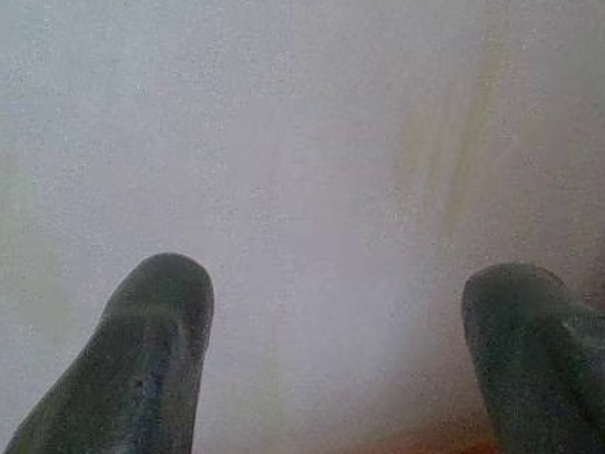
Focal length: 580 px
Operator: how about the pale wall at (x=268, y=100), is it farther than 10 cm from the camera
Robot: Yes.
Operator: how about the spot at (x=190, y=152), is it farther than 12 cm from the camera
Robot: Yes.
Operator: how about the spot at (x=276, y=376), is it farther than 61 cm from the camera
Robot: No.
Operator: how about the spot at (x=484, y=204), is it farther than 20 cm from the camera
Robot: Yes.
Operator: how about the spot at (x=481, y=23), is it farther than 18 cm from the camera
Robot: Yes.
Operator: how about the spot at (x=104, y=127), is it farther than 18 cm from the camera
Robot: Yes.
